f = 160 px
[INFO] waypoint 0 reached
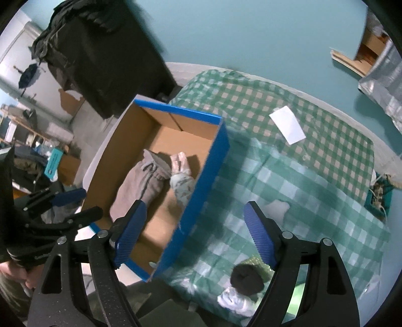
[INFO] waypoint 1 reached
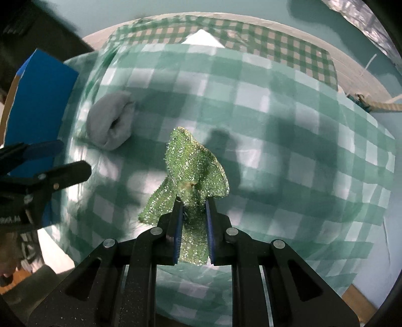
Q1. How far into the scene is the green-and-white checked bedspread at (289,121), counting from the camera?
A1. 13.8 cm

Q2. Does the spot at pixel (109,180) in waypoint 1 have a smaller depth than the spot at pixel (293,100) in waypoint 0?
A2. yes

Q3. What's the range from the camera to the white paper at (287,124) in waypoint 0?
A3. 62.7 cm

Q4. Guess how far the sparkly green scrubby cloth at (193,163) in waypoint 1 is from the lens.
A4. 11.6 cm

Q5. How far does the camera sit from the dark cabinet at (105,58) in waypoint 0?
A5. 59.7 cm

